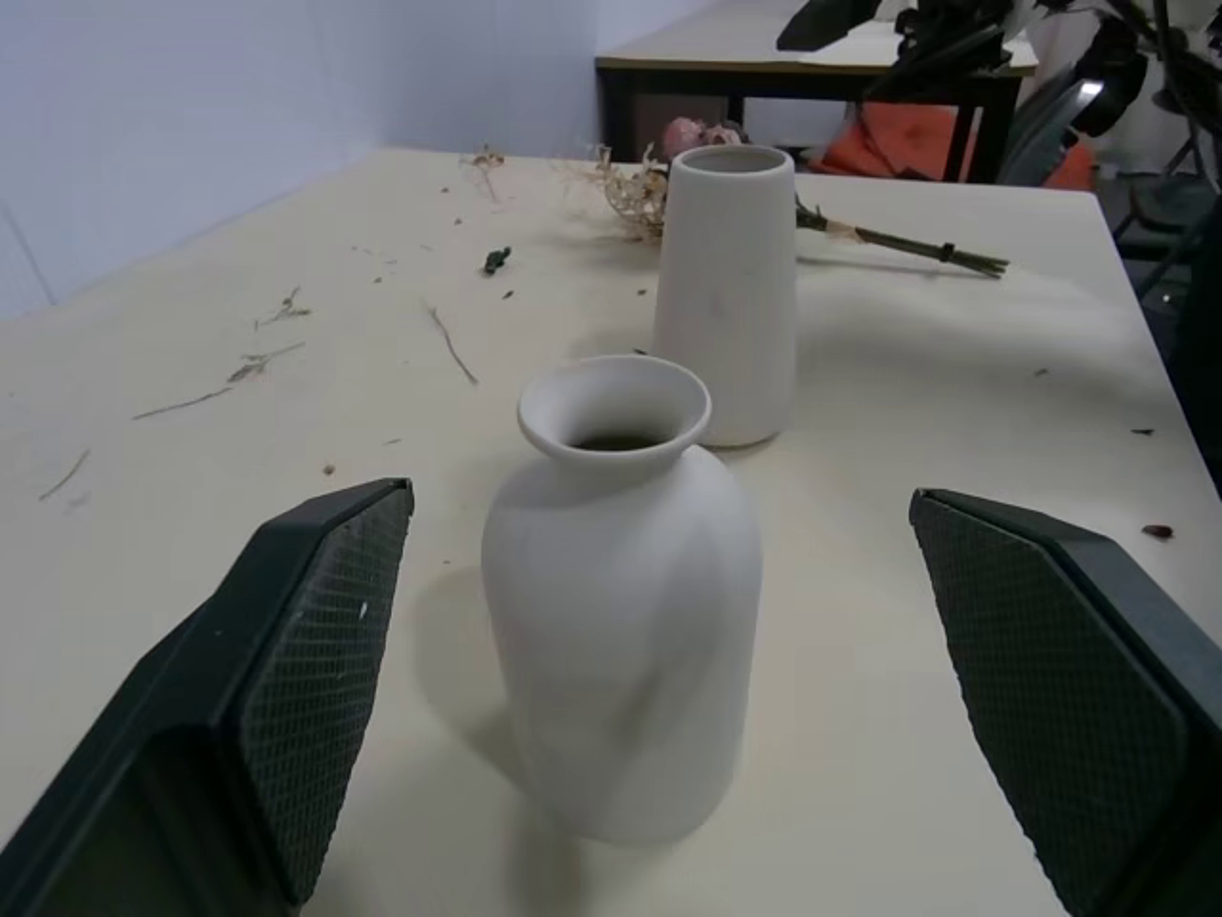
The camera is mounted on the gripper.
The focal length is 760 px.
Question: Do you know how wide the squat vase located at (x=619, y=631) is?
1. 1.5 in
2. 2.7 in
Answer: 2

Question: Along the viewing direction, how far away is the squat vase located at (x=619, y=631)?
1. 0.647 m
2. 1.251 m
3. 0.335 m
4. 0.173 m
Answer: 4

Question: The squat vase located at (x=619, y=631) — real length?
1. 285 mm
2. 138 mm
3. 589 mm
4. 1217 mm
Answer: 2

